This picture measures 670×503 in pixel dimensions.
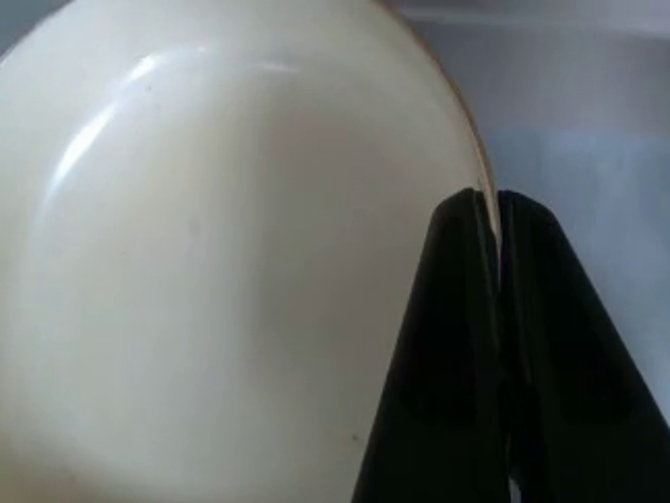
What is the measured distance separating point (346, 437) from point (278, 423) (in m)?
0.019

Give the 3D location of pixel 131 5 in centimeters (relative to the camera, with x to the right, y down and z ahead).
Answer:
(-5.1, -6.4, 18.3)

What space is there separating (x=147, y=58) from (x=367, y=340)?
0.096m

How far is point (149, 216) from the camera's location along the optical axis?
7.60 inches

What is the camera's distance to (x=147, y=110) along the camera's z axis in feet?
0.636

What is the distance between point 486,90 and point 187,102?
1.720ft

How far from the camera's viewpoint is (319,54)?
6.81 inches

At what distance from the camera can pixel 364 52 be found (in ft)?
0.544

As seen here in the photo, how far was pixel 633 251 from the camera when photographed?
704mm

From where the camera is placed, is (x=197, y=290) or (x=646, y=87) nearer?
(x=197, y=290)

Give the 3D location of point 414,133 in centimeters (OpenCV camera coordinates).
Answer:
(2.0, -2.9, 16.3)

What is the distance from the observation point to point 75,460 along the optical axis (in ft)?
0.621

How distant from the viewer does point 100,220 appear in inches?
7.72

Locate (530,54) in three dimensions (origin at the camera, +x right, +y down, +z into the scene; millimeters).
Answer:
(193, -194, 642)

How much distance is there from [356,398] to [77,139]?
4.10 inches

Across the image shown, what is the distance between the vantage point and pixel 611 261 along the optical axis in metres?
0.716

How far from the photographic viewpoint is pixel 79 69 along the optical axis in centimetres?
19.1

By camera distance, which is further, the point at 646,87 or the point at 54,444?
the point at 646,87

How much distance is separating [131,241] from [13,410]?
0.052 m

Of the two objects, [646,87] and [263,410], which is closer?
[263,410]

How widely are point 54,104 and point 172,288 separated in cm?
5.8
